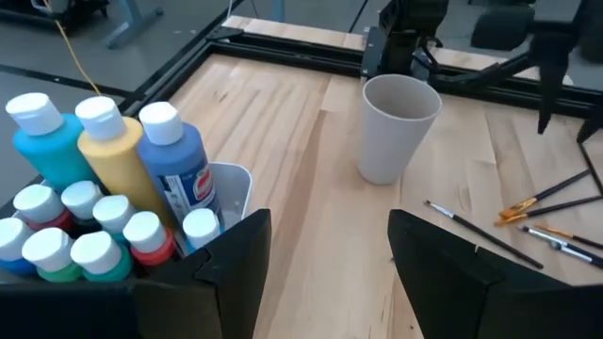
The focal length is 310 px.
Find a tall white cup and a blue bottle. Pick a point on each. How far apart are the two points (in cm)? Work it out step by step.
Tall white cup: pixel (402, 102), depth ~ 36.8 cm
Blue bottle: pixel (44, 140), depth ~ 23.4 cm
Offset across the image ~ 32.6 cm
Depth offset = 36.8 - 23.4 = 13.4 cm
Total distance = sqrt(offset across the image**2 + depth offset**2) = sqrt(32.6**2 + 13.4**2) = 35.2 cm
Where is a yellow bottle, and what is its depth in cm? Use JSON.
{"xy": [111, 135], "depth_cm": 23.4}
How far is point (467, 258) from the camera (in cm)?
6.8
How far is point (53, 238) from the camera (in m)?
0.221
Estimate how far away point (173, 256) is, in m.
0.259
